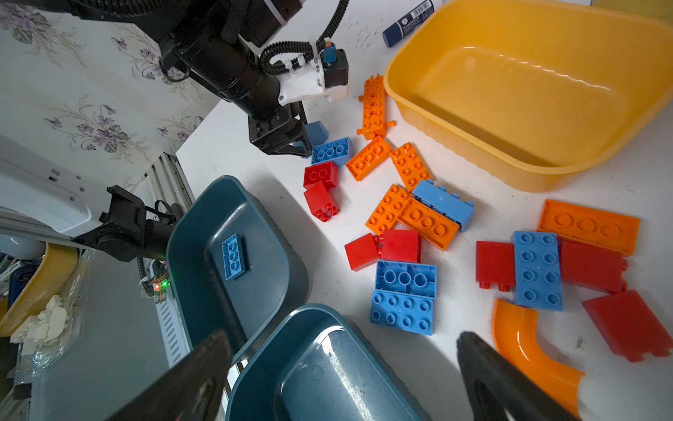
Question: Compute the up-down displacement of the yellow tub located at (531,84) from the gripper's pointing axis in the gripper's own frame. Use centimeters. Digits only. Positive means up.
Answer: 8.5

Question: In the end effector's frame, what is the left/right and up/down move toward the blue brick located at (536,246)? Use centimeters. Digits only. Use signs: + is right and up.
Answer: (18.2, -3.9)

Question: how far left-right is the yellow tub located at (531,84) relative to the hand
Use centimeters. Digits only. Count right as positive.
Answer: 23.4

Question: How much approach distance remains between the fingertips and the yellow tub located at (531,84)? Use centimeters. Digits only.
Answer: 25.3

